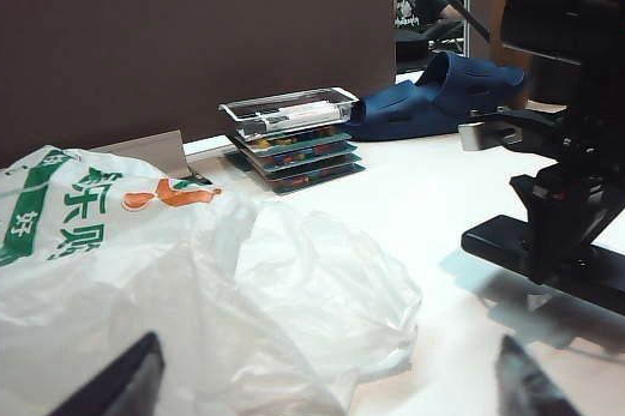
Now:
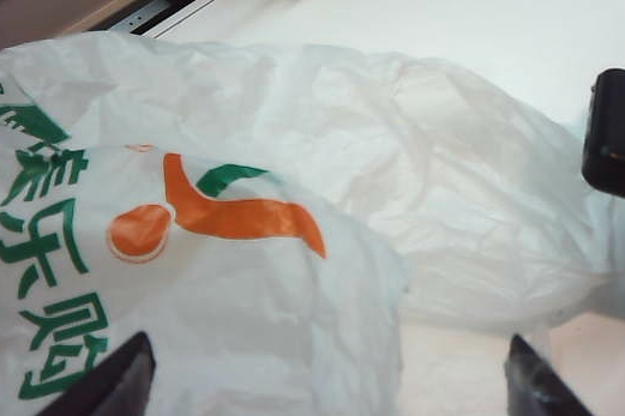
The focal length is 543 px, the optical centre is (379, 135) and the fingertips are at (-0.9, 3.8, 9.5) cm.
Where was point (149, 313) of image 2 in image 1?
[127, 237]
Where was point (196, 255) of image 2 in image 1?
[161, 211]
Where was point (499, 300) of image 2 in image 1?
[326, 339]
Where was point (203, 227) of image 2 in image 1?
[169, 200]
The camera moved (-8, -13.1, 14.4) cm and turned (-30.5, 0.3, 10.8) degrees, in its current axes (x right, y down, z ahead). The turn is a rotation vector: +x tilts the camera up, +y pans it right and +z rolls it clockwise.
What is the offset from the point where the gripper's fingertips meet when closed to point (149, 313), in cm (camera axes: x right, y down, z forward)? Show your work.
Match in image 1: (127, 237)
Lens distortion: small
Without the rotation = (127, 237) rotated by (30.5, -0.3, -10.8) degrees = (114, -10)
Disparity in y = -10 - 313 = -323 px
Pixels from centre = -10 - 135 = -145 px
Depth = (focal length * move down - pixels from centre * move ahead) / disparity = (543 * (-13.1) - (-145) * 14.4) / (-323) = (-7113.3 - (-2088)) / (-323) = -5025.3 / (-323) = 15.6 cm
Right of the camera = (x - centre x) * depth / focal length = (149 - 379) * 15.6 / 543 = -6.6 cm
Down from the camera = (y - centre y) * depth / focal length = (313 - 135) * 15.6 / 543 = 5.1 cm
From the fingertips = (right, down, depth) - fingertips = (-6.6, 5.1, 15.6) - (-0.9, 3.8, 9.5) = (-5.7, 1.3, 6.1) cm
Between the fingers? no
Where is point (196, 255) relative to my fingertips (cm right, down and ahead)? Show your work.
Match in image 1: (161, 211)
Lens distortion: small
Without the rotation = (161, 211) rotated by (30.5, -0.3, -10.8) degrees = (137, -44)
Disparity in y = -44 - 255 = -299 px
Pixels from centre = -44 - 135 = -179 px
Depth = (focal length * move down - pixels from centre * move ahead) / disparity = (543 * (-13.1) - (-179) * 14.4) / (-299) = (-7113.3 - (-2577.6)) / (-299) = -4535.7 / (-299) = 15.2 cm
Right of the camera = (x - centre x) * depth / focal length = (196 - 379) * 15.2 / 543 = -5.1 cm
Down from the camera = (y - centre y) * depth / focal length = (255 - 135) * 15.2 / 543 = 3.4 cm
From the fingertips = (right, down, depth) - fingertips = (-5.1, 3.4, 15.2) - (-0.9, 3.8, 9.5) = (-4.2, -0.4, 5.7) cm
Between the fingers? no
